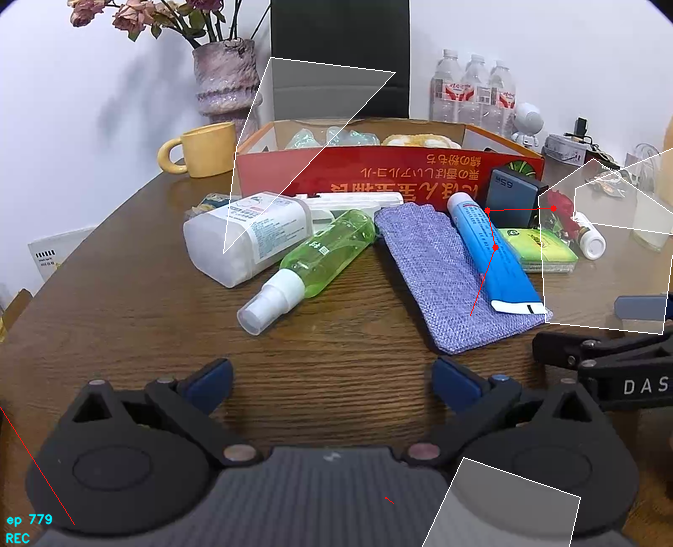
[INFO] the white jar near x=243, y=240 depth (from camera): 0.200 m
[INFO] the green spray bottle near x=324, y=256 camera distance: 0.200 m
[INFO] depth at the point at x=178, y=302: 0.211 m
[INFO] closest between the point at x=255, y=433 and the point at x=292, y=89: The point at x=255, y=433
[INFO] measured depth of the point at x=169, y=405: 0.075 m
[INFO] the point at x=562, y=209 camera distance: 0.240 m
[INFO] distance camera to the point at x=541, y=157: 0.275 m
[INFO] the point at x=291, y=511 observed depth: 0.043 m
